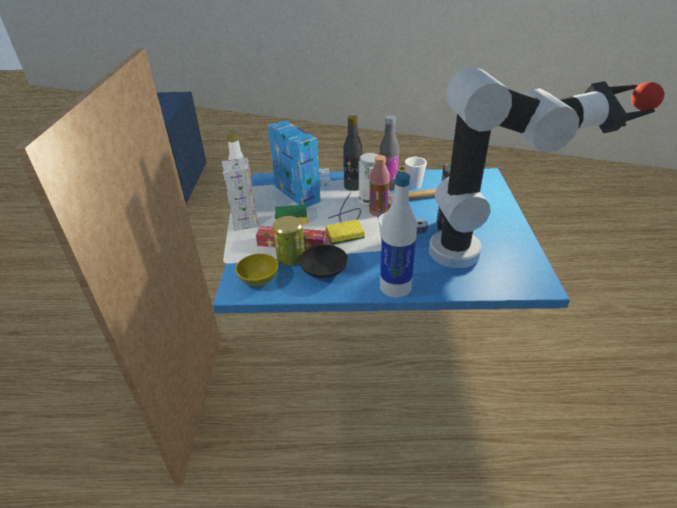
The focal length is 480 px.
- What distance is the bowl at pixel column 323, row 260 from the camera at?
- 1.23 m
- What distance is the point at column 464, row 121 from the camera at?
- 1.00 m
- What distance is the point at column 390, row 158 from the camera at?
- 1.44 m
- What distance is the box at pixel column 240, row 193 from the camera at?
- 1.29 m
